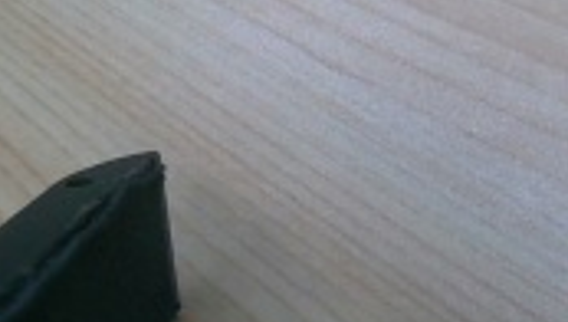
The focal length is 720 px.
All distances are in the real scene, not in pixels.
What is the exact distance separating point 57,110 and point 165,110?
17 millimetres

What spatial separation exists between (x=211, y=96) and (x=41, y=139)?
0.03m

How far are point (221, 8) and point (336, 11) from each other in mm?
20

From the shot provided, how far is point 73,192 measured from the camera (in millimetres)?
80

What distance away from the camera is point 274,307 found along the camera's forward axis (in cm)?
10.3

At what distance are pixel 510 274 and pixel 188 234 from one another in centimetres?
4.7

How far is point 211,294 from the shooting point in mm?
105

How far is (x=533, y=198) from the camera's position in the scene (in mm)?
102

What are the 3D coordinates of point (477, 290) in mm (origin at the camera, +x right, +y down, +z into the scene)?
(27, 18, 98)

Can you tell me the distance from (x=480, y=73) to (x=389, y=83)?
0.01 m

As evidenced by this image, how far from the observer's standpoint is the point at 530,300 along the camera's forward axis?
0.10 m

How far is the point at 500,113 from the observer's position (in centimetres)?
10.8

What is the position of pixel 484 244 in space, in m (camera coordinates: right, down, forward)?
(0.029, 0.012, 0.100)

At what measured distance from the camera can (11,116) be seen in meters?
0.12

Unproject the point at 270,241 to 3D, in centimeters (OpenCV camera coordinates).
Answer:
(-0.1, 1.2, 10.7)

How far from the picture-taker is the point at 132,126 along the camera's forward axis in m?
0.12

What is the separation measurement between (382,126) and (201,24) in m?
0.04

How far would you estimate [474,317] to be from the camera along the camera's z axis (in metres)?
0.10
